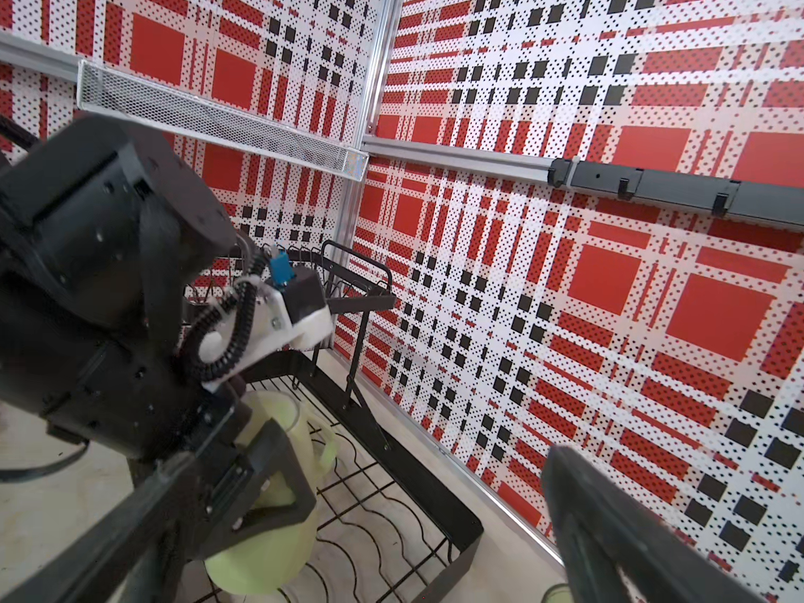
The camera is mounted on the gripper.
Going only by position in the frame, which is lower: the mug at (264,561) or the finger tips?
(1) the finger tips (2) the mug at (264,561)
2
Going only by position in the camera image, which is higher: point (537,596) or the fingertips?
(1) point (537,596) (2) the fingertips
2
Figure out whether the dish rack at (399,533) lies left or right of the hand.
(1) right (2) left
1
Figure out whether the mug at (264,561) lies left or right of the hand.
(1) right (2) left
2
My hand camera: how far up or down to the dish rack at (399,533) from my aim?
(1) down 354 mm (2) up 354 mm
1
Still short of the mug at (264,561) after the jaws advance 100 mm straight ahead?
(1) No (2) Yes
1
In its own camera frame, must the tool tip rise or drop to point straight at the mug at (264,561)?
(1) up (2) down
2
